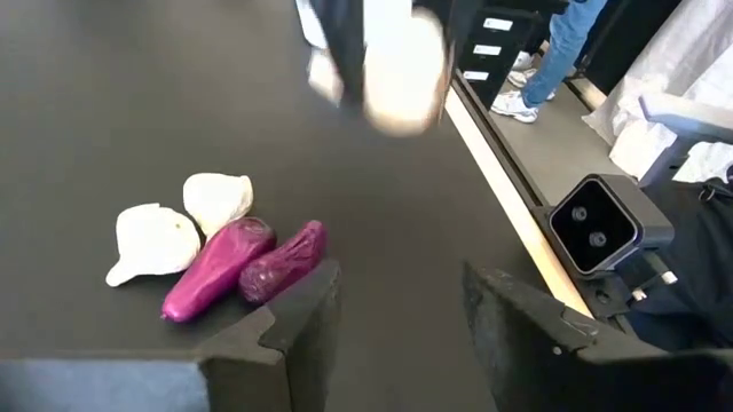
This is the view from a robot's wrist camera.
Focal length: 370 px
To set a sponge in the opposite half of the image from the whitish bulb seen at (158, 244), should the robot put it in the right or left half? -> right
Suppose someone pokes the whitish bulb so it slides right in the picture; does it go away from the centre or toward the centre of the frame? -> toward the centre
